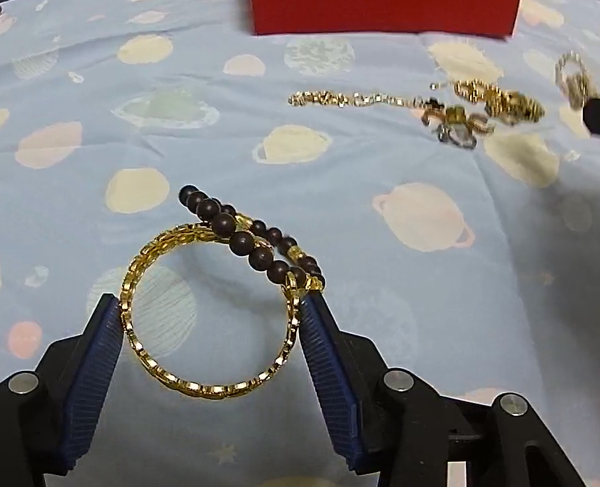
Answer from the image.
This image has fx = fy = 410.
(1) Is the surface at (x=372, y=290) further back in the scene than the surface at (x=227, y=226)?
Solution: yep
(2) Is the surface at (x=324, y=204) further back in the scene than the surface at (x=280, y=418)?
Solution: yep
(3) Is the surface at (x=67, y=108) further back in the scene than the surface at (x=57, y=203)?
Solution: yep
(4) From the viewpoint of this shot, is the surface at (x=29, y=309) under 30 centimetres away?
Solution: yep
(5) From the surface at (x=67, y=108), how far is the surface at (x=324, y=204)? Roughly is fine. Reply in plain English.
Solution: It comes to 19 centimetres.
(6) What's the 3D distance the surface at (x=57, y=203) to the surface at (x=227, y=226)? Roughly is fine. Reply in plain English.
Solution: My estimate is 12 centimetres.
